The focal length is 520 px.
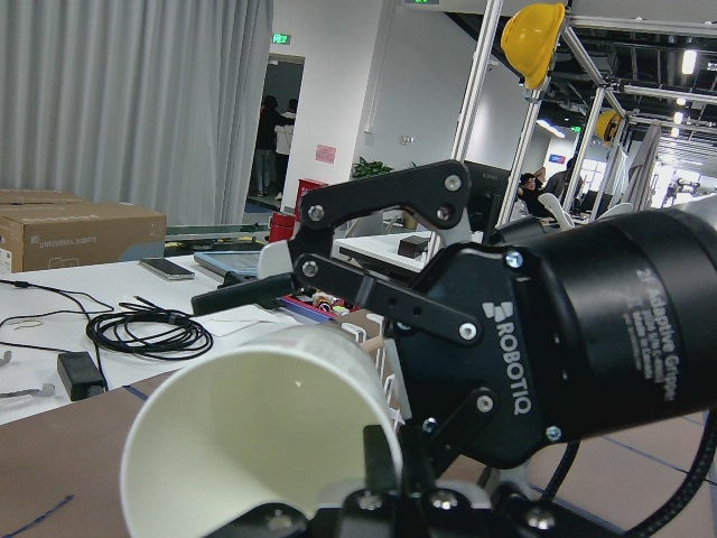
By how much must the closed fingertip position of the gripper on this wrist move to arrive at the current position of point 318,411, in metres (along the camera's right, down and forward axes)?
(-0.029, -0.003, 0.043)

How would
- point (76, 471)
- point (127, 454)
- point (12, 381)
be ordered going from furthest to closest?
1. point (12, 381)
2. point (76, 471)
3. point (127, 454)

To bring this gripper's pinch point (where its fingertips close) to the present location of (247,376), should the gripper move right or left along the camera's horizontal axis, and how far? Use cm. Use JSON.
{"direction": "left", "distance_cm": 5.6}

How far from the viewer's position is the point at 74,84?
3369mm

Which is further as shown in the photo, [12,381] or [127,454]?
[12,381]

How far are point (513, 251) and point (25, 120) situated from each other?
3801 mm

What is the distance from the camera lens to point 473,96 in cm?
133.3

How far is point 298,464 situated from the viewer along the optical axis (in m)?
0.202

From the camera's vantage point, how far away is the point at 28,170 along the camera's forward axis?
3.292 m

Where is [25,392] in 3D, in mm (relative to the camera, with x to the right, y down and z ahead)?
(-488, 177, 752)

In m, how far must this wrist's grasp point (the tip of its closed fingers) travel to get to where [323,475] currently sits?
0.051

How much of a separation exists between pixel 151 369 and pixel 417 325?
2.768 feet

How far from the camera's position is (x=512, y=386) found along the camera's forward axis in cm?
18.3

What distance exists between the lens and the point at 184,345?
1010mm

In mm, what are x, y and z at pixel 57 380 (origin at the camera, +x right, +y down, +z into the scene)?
(-477, 172, 815)

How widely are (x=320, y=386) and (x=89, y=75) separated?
3.924 meters

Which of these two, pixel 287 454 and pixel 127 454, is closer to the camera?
pixel 127 454

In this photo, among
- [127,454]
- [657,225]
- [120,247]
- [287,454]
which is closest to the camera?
[127,454]

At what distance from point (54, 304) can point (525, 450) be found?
114.2 cm

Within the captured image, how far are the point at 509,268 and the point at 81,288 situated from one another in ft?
4.028

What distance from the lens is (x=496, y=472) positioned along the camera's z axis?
0.195 m

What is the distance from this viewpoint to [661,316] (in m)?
0.162

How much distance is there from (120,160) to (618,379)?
414.4cm

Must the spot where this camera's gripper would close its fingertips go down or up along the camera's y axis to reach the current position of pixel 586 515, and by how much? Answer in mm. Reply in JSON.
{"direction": "down", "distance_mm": 243}

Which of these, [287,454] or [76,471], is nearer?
[287,454]

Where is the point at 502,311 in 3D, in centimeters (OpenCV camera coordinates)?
(5.0, 1.4, 18.3)

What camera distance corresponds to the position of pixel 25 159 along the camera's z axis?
10.679 ft
